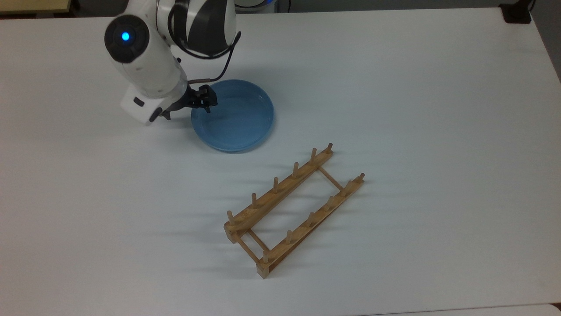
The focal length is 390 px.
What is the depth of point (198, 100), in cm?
83.9
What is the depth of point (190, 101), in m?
0.817
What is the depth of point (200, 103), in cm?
84.0
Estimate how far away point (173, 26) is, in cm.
61.6
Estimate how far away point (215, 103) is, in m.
0.850
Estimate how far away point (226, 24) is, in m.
0.617
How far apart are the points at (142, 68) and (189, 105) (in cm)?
23.5
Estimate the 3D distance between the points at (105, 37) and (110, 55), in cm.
2.6
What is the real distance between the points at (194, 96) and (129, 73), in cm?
21.7
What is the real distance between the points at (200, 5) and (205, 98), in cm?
23.8
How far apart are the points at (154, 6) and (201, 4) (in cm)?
7.2
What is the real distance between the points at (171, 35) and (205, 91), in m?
0.186
